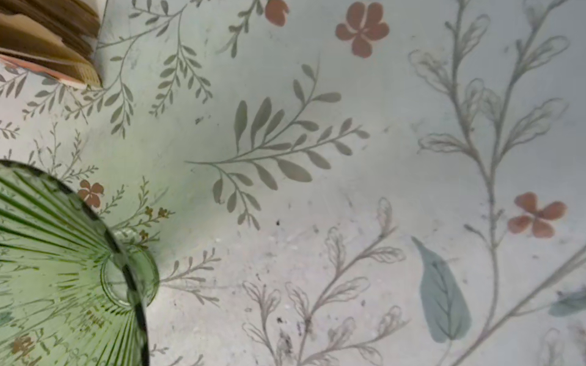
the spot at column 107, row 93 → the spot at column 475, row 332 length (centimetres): 16.6
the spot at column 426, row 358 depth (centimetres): 16.3
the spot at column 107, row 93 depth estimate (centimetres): 17.4
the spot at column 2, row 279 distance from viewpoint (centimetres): 12.8
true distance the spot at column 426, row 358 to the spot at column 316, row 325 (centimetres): 3.8
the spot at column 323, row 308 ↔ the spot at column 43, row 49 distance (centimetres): 14.4
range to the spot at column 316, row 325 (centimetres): 16.7
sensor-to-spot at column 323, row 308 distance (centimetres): 16.7
